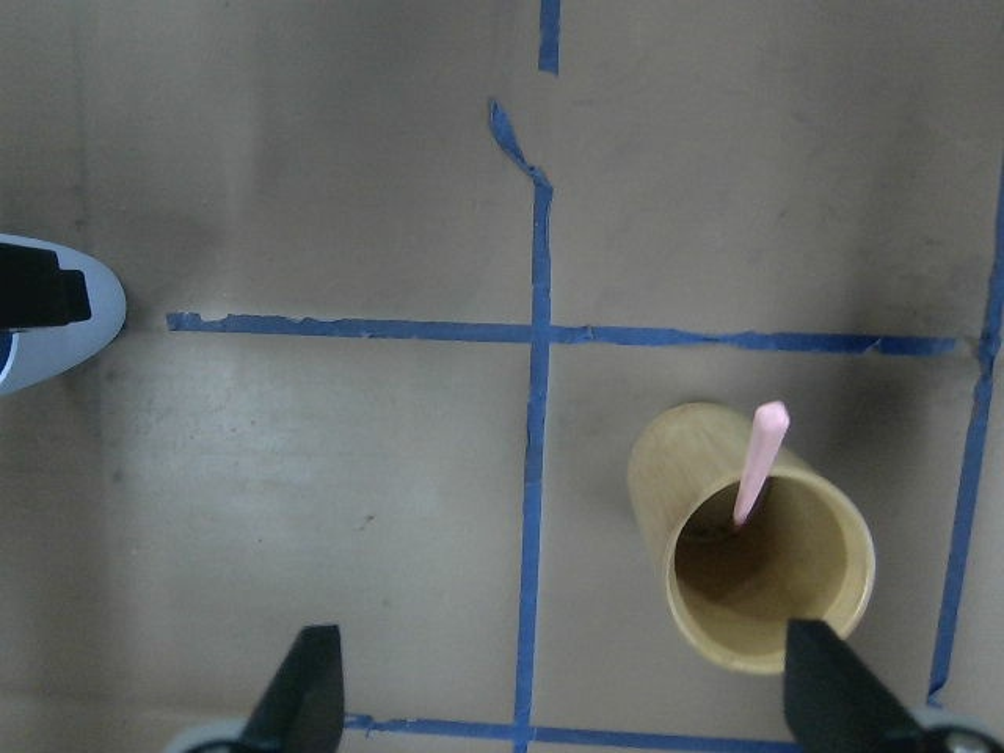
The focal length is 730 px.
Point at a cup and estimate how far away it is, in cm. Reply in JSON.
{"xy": [800, 560], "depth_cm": 32.0}
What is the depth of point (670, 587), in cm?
28.8
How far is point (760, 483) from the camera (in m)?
0.288
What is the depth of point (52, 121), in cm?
39.1
